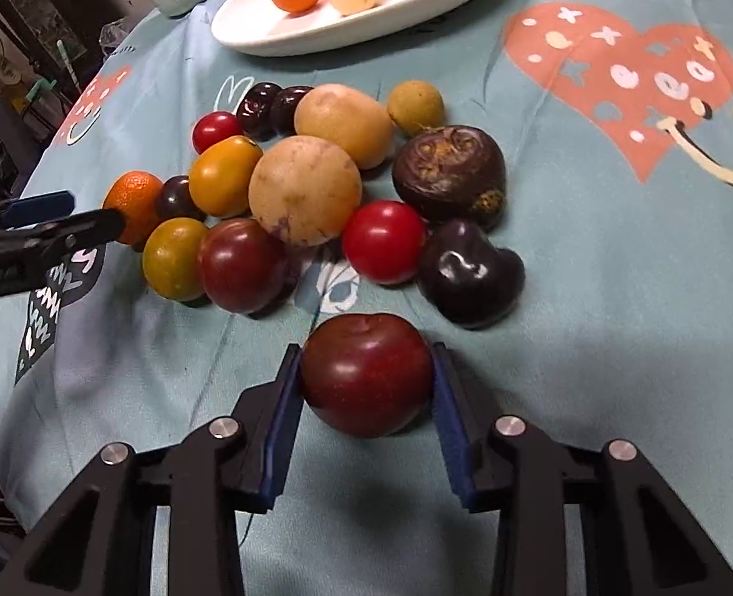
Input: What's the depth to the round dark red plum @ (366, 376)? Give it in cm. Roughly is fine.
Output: I'd estimate 10 centimetres.
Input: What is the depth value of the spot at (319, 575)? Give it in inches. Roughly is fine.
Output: Looks like 4 inches.
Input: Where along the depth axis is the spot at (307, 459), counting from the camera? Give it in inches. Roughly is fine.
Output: It's 5 inches away.
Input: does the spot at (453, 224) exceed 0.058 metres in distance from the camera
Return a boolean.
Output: true
